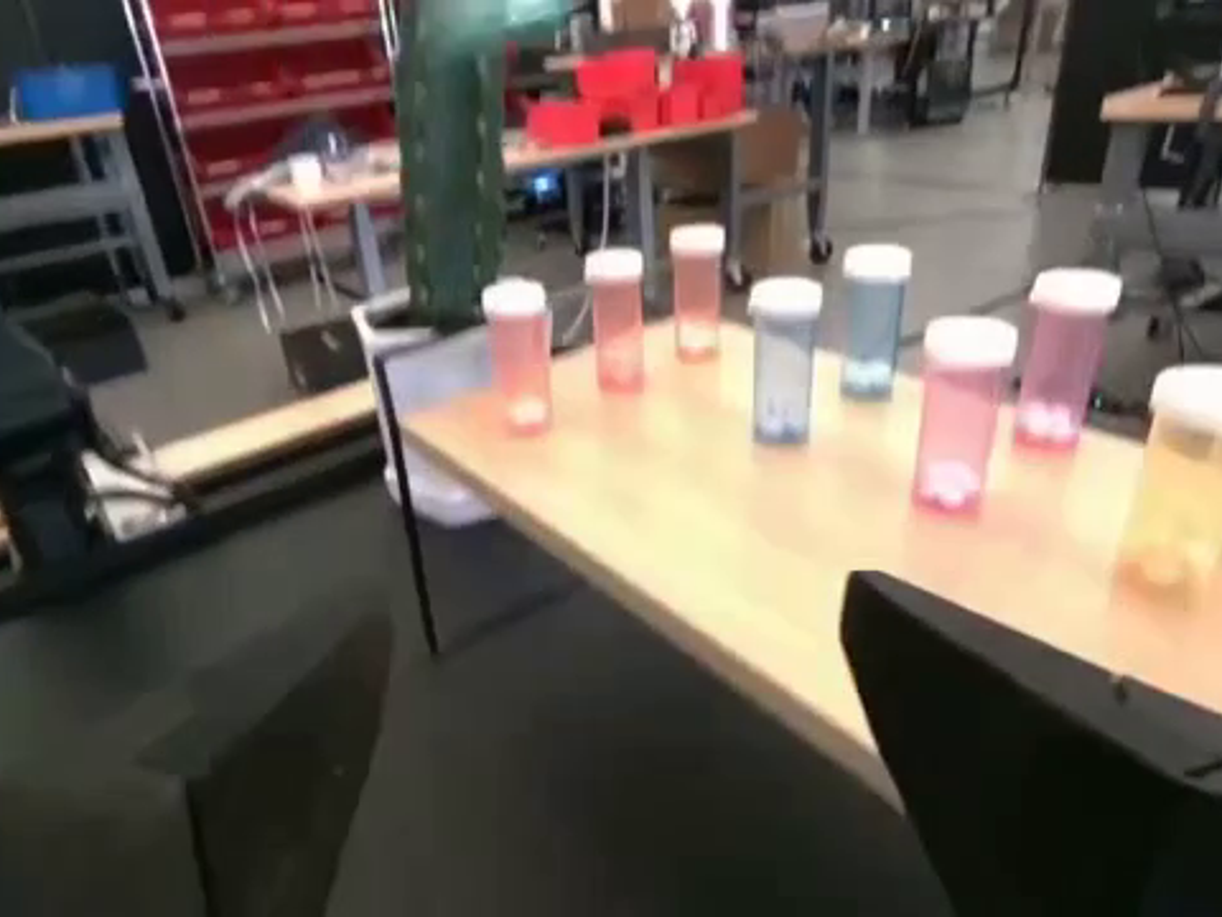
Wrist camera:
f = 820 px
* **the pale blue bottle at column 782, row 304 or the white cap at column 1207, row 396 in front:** the white cap
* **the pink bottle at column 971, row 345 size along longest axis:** 6.7 centimetres
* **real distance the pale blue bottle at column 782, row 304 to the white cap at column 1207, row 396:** 13.6 centimetres
